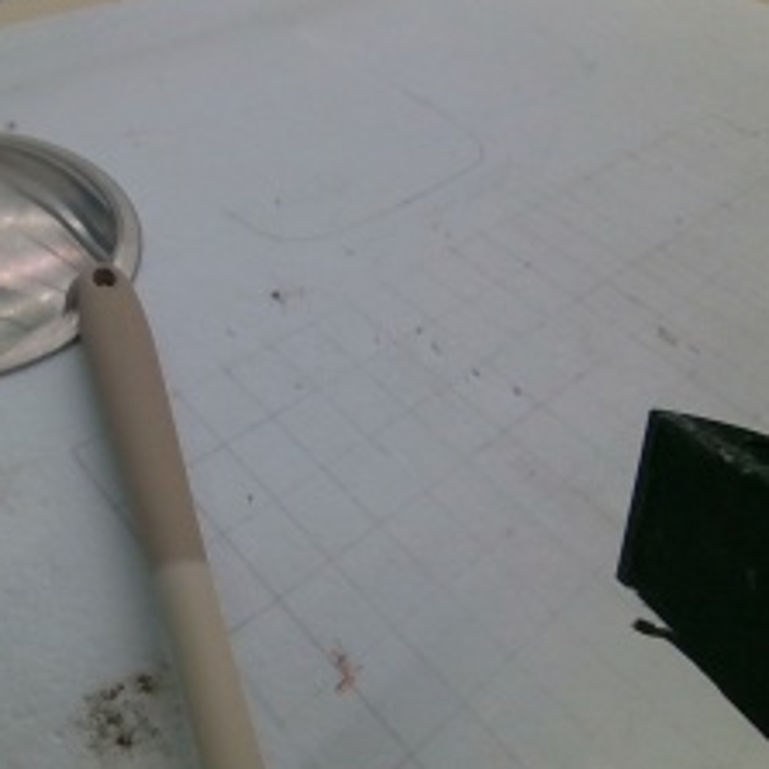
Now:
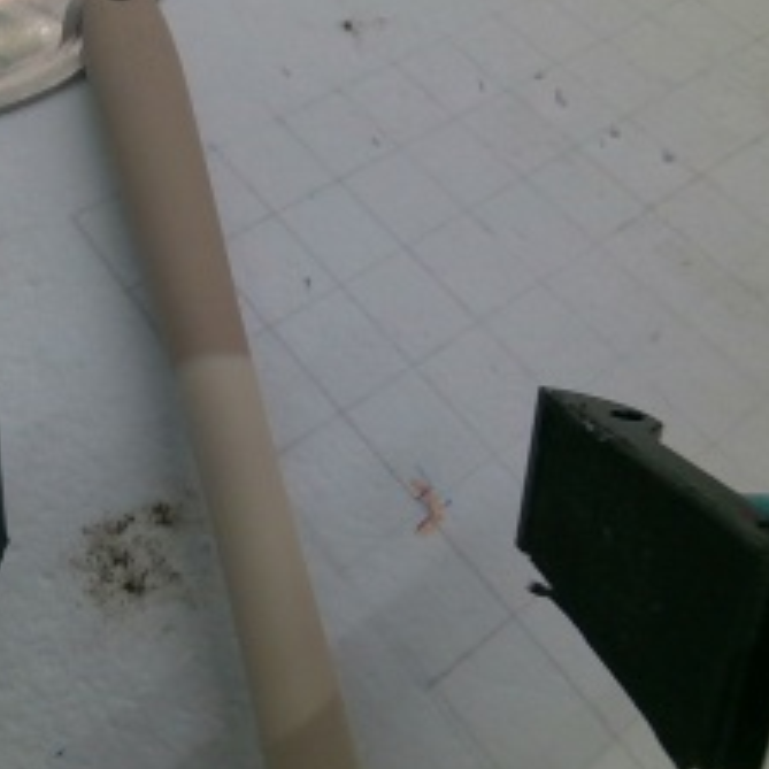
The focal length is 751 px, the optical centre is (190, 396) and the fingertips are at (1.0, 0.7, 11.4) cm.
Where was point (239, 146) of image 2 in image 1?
[196, 392]
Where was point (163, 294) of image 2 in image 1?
[142, 511]
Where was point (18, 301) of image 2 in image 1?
[33, 518]
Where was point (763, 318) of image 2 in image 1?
[590, 515]
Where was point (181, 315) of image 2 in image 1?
[156, 528]
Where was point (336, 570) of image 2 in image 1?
[275, 723]
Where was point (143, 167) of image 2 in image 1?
[126, 416]
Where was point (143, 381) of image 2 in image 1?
[128, 579]
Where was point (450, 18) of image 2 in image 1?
[352, 288]
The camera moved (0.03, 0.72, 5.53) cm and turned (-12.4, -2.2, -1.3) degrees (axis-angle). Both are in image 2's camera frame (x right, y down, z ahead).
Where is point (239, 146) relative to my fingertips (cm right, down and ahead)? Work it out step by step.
Match in image 1: (196, 392)
Lens distortion: small
Corrected for the turn = (196, 392) rotated by (12.4, 2.2, 1.3) degrees = (227, 227)
Shift in y = 227 - 146 = 81 px
Pixels from centre = 227 - 396 = -169 px
Depth = (focal length × move down - pixels from centre × move ahead) / shift = (751 × 0.72 - (-169) × 5.53) / 81 = (540.72 - (-934.57)) / 81 = 1475.29 / 81 = 18.2 cm
Right of the camera = (x - centre x) × depth / focal length = (239 - 190) × 18.2 / 751 = 1.2 cm
Down from the camera = (y - centre y) × depth / focal length = (146 - 396) × 18.2 / 751 = -6.1 cm
From the fingertips = (right, down, depth) - fingertips = (1.2, -6.1, 18.2) - (1.0, 0.7, 11.4) = (0.2, -6.8, 6.8) cm
Between the fingers? no
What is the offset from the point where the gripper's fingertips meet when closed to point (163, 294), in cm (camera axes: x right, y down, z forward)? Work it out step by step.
Match in image 1: (142, 511)
Lens distortion: small
Corrected for the turn = (142, 511) rotated by (12.4, 2.2, 1.3) degrees = (171, 347)
Shift in y = 347 - 294 = 53 px
Pixels from centre = 347 - 396 = -49 px
Depth = (focal length × move down - pixels from centre × move ahead) / shift = (751 × 0.72 - (-49) × 5.53) / 53 = (540.72 - (-270.97)) / 53 = 811.69 / 53 = 15.3 cm
Right of the camera = (x - centre x) × depth / focal length = (163 - 190) × 15.3 / 751 = -0.6 cm
Down from the camera = (y - centre y) × depth / focal length = (294 - 396) × 15.3 / 751 = -2.1 cm
From the fingertips = (right, down, depth) - fingertips = (-0.6, -2.1, 15.3) - (1.0, 0.7, 11.4) = (-1.6, -2.8, 3.9) cm
Between the fingers? no
